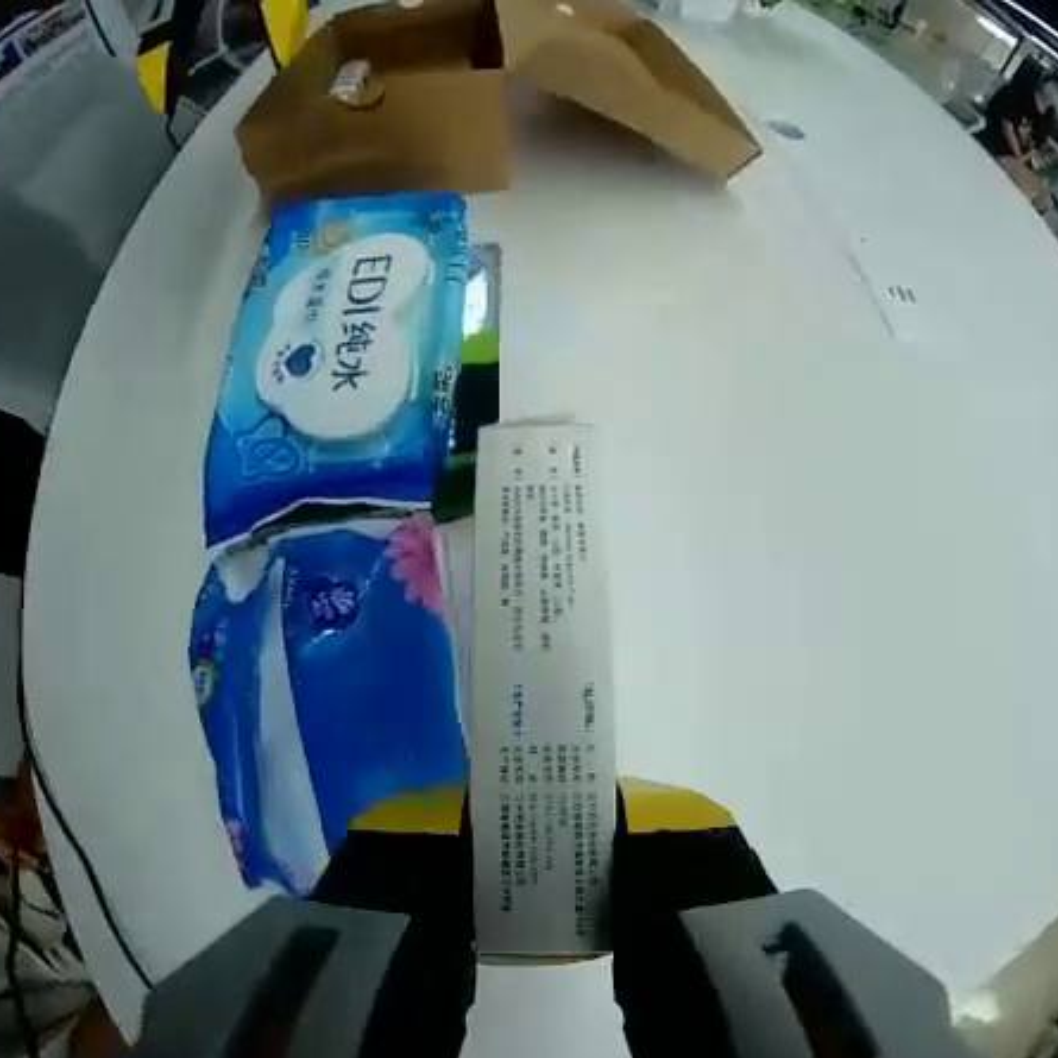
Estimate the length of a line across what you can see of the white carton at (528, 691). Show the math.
Real size ≈ 2.7 cm
Edge pixels: (469, 691), (612, 691)
Apparent size = 612 - 469 = 143 px
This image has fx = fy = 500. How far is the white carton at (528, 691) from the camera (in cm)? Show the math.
Distance = focal length · real size / apparent size = 500 · 2.7 / 143 = 9.4 cm
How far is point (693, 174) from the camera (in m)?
0.26
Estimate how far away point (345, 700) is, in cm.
13.2
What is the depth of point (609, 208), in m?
0.24
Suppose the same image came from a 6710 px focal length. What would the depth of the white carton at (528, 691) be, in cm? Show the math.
Distance = focal length · real size / apparent size = 6710 · 2.7 / 143 = 126.7 cm
